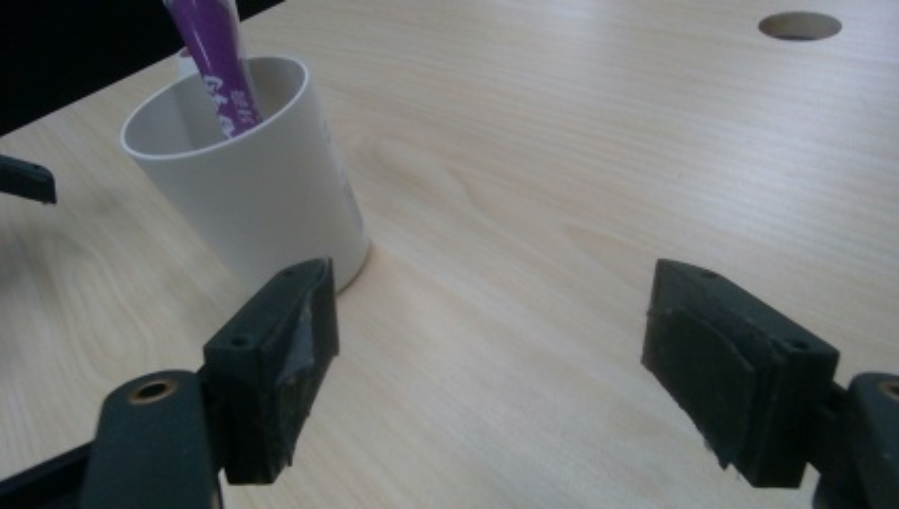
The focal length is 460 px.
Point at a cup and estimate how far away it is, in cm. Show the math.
Position in the image: (253, 185)
Endpoints: (180, 213), (336, 156)
Span in the image = √((336 − 180)² + (213 − 156)²) = 166 px
Physical span ≈ 6.5 cm
Distance from the camera = focal length × physical span ÷ span in the image = 460 × 6.5 ÷ 166 = 18.0 cm
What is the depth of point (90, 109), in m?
0.453
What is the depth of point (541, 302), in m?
0.209
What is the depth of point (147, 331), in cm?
24.0
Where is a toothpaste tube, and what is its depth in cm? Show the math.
Position in the image: (204, 26)
Endpoints: (197, 69), (241, 49)
Span in the image = √((241 − 197)² + (69 − 49)²) = 48 px
Physical span ≈ 1.8 cm
Distance from the camera = focal length × physical span ÷ span in the image = 460 × 1.8 ÷ 48 = 17.2 cm
